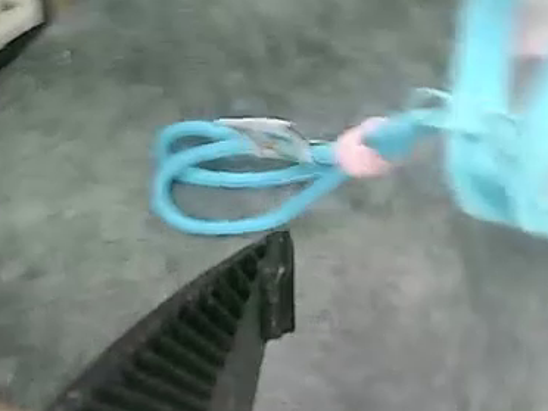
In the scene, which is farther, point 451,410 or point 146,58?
point 451,410

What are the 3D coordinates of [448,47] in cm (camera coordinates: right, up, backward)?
(7.6, 6.9, -28.1)

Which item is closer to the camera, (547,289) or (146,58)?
(146,58)

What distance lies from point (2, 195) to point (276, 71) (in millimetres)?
110

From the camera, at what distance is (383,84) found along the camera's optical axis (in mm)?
276

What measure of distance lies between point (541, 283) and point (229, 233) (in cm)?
14.3

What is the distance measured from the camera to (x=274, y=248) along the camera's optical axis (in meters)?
0.128

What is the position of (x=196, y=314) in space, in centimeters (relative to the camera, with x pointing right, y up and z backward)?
(-1.2, -1.7, -10.8)

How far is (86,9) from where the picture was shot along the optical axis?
0.253m

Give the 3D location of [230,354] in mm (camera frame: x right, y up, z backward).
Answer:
(-6, -22, -103)

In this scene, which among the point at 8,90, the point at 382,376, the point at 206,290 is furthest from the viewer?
the point at 382,376

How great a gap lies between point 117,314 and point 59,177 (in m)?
0.055

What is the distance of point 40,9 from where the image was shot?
0.248 m

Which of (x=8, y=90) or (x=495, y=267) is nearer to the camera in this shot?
(x=8, y=90)

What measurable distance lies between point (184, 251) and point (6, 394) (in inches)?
3.05

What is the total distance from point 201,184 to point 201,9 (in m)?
0.069

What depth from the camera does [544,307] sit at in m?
0.294

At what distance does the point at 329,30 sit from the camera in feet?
0.888

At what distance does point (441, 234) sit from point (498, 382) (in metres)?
0.070

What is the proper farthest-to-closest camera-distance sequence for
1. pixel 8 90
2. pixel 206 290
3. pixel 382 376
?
pixel 382 376, pixel 8 90, pixel 206 290

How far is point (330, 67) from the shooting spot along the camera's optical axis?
27.1 centimetres

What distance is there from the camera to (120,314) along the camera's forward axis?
0.261 meters

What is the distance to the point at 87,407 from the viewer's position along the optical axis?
9.0cm
